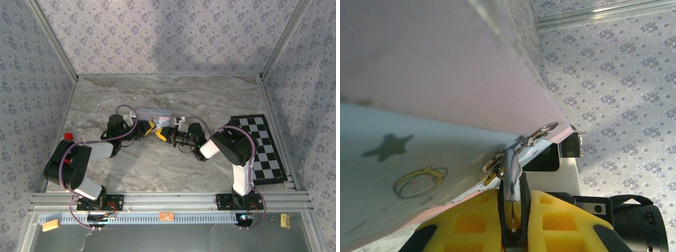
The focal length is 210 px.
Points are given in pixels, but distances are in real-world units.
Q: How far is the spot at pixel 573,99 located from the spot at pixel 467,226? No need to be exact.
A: 74 cm
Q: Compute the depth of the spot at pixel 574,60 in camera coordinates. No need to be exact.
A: 75 cm
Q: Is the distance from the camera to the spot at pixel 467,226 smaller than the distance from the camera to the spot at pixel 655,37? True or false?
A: True
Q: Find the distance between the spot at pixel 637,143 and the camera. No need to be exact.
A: 67 cm
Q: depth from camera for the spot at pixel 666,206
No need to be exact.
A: 62 cm
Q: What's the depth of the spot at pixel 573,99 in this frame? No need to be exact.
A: 75 cm
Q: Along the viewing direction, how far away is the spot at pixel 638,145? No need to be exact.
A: 67 cm
